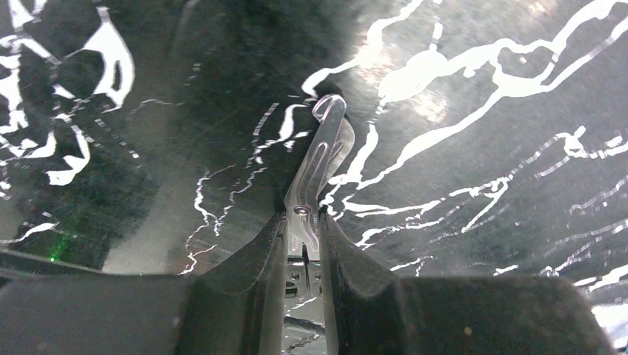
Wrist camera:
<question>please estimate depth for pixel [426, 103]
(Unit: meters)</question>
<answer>0.10 meters</answer>
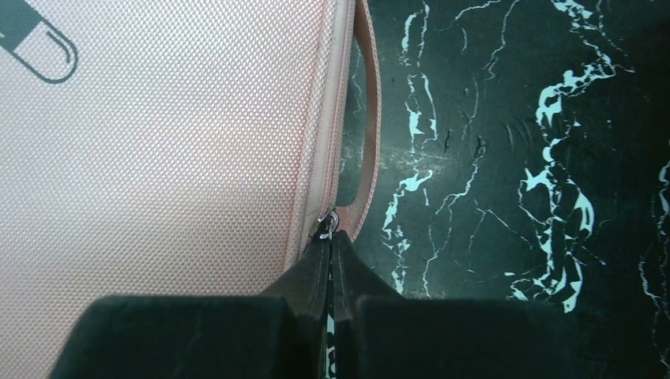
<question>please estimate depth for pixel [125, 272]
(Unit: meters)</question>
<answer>0.12 meters</answer>
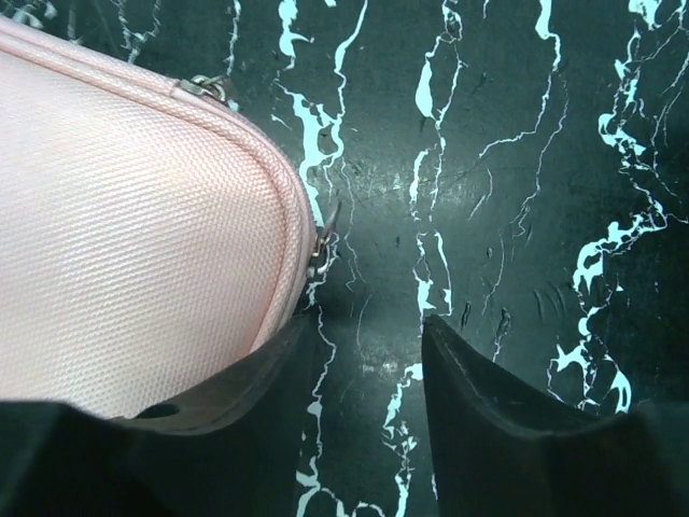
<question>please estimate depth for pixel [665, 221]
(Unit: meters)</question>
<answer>0.24 meters</answer>
